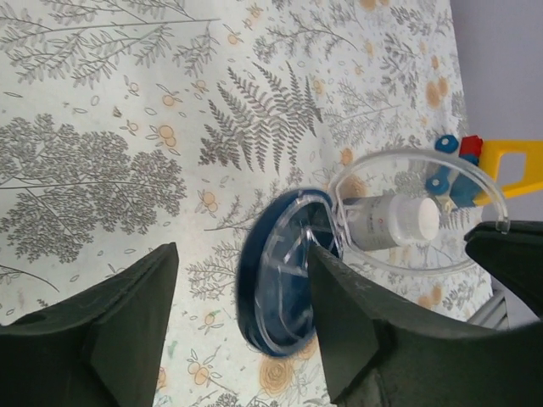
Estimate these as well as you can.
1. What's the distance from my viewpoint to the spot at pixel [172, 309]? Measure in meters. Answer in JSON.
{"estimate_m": 0.259}
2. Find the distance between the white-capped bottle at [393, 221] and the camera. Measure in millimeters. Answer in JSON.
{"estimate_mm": 336}
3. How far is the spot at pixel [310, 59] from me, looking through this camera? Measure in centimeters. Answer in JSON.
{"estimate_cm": 37.5}
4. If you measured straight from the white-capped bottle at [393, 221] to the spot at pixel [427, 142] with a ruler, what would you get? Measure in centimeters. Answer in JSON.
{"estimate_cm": 24.2}
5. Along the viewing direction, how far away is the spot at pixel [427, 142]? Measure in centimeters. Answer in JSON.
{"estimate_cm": 52.6}
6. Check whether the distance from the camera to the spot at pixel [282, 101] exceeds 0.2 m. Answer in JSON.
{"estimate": true}
